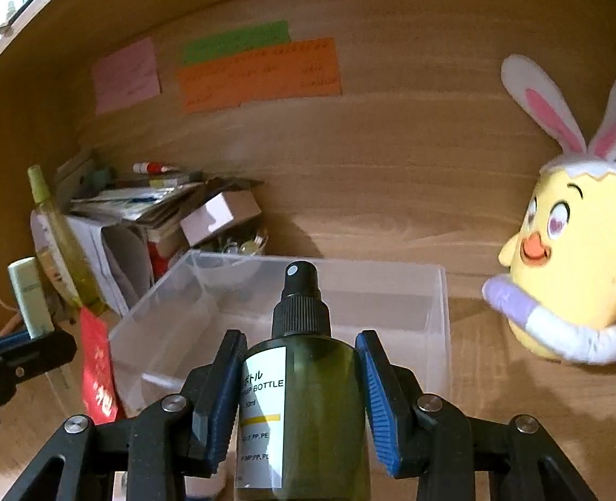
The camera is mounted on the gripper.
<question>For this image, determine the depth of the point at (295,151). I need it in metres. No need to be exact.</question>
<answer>0.37</answer>
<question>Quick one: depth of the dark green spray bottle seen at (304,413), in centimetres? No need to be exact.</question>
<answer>8</answer>
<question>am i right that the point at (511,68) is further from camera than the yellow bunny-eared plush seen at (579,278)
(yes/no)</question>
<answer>yes</answer>
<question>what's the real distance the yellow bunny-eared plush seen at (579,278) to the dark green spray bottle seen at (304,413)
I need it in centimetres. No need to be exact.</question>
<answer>22</answer>
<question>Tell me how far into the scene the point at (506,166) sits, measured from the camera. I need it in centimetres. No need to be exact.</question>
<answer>30</answer>
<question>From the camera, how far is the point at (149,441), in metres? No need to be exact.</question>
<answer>0.06</answer>
